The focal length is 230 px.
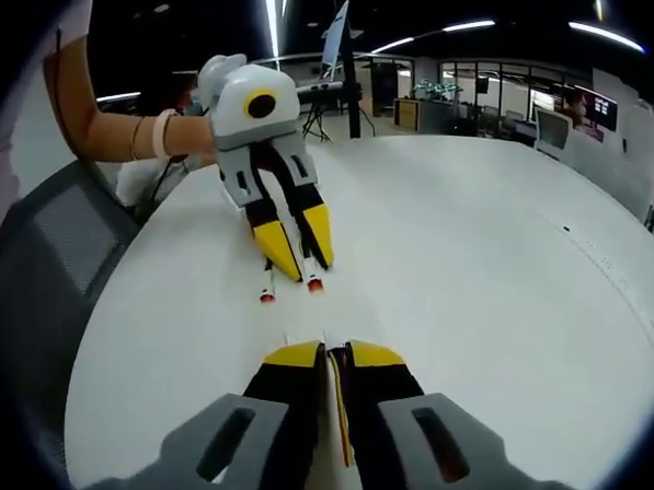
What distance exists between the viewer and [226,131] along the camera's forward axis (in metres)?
0.15

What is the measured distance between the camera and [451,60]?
12.376 feet

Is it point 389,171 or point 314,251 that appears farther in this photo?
point 389,171

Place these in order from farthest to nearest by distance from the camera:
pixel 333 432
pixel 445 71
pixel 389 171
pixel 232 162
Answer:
pixel 445 71 → pixel 389 171 → pixel 232 162 → pixel 333 432

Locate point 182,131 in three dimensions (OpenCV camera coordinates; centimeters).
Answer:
(-17.0, -13.2, 20.6)

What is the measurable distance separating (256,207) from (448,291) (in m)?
0.16

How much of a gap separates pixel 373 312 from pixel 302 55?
6.38 meters

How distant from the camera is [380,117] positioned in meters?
4.97

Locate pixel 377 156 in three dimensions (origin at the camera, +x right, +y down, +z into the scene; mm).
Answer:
(95, -167, 405)

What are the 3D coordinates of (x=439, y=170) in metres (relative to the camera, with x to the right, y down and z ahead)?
(0.189, -0.125, 0.338)

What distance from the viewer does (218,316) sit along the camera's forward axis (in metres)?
0.15

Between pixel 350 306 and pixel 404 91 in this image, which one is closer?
pixel 350 306

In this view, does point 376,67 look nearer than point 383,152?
No

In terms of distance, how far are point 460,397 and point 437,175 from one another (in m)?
0.32

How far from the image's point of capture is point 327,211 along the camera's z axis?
0.18 m

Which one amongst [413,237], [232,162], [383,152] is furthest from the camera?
[383,152]

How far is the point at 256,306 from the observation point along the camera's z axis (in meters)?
0.15

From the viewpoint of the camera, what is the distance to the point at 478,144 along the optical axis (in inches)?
20.06

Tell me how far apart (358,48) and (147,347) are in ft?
21.47

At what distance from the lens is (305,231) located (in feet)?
0.61

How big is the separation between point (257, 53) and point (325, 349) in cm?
635.8

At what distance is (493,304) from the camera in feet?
0.42

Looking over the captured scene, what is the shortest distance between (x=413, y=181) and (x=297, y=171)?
0.19 m
